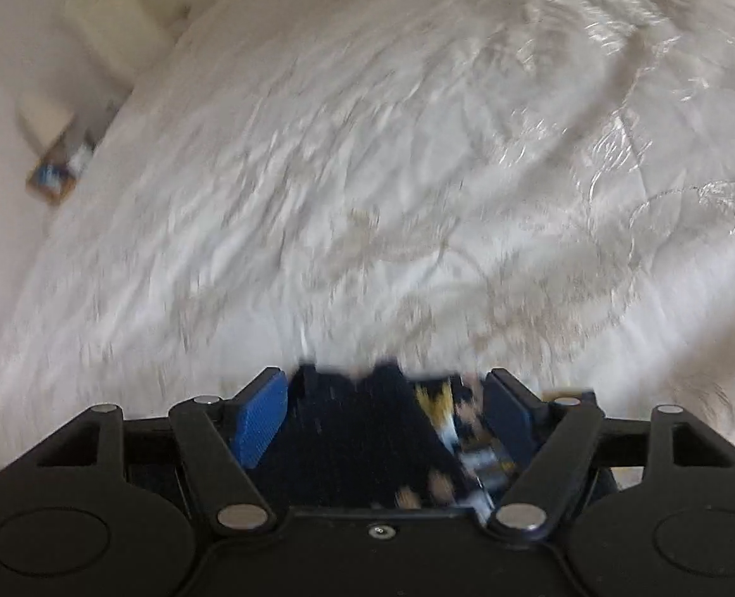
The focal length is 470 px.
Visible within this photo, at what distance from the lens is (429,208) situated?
0.969ft

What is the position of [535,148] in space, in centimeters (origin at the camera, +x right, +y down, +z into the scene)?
(10.7, -9.5, 27.7)

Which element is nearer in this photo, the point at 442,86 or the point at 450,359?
the point at 450,359

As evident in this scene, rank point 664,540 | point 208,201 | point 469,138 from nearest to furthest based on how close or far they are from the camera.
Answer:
point 664,540
point 469,138
point 208,201

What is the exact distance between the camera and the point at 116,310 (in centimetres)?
49.2

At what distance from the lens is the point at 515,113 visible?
0.31m

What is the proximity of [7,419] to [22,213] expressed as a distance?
1303 mm

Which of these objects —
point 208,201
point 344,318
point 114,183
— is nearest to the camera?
point 344,318

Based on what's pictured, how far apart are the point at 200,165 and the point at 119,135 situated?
0.68 m

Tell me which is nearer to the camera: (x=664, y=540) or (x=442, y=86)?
(x=664, y=540)

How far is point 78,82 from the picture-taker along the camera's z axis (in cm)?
142.7

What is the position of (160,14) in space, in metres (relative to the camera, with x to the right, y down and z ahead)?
(-0.686, -0.906, 1.223)

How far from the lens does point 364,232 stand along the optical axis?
31.6 centimetres

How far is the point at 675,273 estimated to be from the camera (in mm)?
182

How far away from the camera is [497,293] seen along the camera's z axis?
234 mm

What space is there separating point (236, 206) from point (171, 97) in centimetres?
75.3

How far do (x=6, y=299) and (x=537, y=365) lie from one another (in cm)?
176.5

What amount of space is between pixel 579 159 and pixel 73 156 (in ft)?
5.88

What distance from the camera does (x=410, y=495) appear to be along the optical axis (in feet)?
0.62

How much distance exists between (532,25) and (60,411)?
630 mm

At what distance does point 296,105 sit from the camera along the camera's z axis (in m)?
0.53

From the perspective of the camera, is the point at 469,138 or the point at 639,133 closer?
the point at 639,133

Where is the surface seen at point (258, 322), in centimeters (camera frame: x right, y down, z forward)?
(-7.7, 1.7, 32.9)
